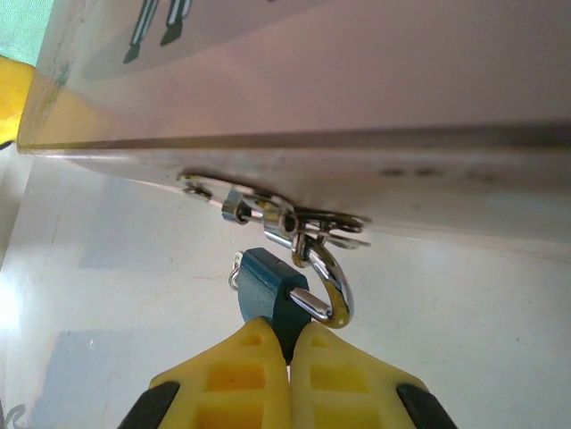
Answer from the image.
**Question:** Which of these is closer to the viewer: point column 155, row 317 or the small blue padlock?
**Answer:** The small blue padlock

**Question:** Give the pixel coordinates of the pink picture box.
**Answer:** column 356, row 80

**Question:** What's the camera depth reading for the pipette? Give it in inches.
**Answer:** No pipette in view

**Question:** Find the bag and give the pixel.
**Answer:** No bag in view

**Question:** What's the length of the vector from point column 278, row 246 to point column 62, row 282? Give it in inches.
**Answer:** 10.7 inches

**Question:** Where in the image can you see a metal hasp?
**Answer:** column 289, row 218

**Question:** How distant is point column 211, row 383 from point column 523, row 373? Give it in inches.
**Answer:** 2.9 inches

